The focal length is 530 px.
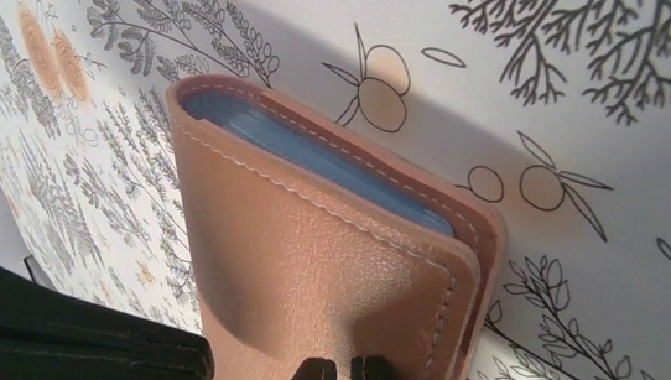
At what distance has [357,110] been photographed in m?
0.094

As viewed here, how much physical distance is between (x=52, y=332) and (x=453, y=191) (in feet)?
0.256

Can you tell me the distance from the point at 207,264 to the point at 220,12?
2.17 inches

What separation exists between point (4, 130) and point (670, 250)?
0.462 m

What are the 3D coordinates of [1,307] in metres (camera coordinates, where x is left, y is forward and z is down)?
(0.062, 0.099, 0.022)

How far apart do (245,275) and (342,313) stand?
1.06 inches

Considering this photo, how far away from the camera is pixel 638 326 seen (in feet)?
0.226

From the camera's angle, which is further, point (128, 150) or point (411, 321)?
point (128, 150)

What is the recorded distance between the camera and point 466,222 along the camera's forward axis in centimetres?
8.0

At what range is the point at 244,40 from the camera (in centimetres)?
11.3

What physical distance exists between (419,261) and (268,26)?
0.189ft

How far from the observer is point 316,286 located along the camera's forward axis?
93 millimetres

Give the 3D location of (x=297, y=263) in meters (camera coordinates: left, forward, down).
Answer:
(0.007, 0.094, 0.013)

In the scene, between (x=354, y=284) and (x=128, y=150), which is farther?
(x=128, y=150)

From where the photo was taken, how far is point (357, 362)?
0.090 m

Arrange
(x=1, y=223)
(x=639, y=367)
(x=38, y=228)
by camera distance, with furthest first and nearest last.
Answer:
(x=1, y=223), (x=38, y=228), (x=639, y=367)

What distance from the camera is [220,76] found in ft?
0.368

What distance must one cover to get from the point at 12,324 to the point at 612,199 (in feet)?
0.333

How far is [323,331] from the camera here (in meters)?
0.097

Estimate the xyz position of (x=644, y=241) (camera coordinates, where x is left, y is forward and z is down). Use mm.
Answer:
(-38, 64, 6)

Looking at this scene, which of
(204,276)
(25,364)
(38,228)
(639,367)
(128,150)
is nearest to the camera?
(639,367)

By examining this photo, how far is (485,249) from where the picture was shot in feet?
0.260
